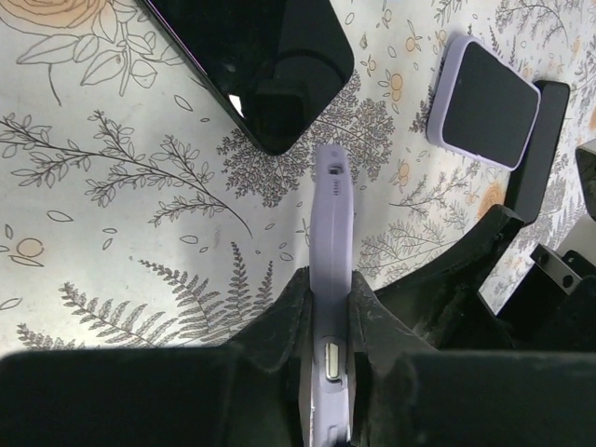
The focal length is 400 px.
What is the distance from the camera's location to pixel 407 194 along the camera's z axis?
28.2 cm

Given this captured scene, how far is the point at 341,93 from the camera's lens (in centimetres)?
21.7

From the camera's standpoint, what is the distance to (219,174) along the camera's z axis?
0.186 metres

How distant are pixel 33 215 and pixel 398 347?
13.5 centimetres

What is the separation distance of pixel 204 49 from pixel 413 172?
171mm

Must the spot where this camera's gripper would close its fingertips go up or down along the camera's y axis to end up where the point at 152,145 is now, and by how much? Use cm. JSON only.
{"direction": "up", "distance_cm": 5.1}

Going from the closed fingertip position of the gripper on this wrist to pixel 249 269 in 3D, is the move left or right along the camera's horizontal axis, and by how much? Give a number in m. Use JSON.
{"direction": "left", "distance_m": 0.038}

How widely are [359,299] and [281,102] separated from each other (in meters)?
0.112

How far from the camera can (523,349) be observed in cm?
18.5

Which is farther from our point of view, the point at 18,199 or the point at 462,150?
the point at 462,150

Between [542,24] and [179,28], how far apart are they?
0.335 m

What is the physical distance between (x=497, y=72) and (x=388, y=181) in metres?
0.124

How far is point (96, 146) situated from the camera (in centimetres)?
15.3

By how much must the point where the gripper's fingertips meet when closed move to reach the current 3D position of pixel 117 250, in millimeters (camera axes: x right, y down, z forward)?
(-85, -10, 21)

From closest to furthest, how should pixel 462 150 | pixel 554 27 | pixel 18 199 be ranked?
pixel 18 199
pixel 462 150
pixel 554 27

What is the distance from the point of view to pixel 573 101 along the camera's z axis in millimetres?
431

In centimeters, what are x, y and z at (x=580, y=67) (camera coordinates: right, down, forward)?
(31.7, -17.6, 41.8)

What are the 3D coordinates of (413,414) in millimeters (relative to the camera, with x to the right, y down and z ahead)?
(10, 16, 33)

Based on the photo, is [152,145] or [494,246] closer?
[152,145]

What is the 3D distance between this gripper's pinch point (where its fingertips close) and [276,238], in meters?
0.075

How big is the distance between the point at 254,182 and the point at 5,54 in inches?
3.99

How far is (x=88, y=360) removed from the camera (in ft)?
0.117

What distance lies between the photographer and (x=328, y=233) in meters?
0.113

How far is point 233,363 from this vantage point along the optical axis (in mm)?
40

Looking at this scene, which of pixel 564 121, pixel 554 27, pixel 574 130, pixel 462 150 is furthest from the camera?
pixel 574 130

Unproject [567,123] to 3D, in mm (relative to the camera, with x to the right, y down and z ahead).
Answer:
(318, -118, 440)
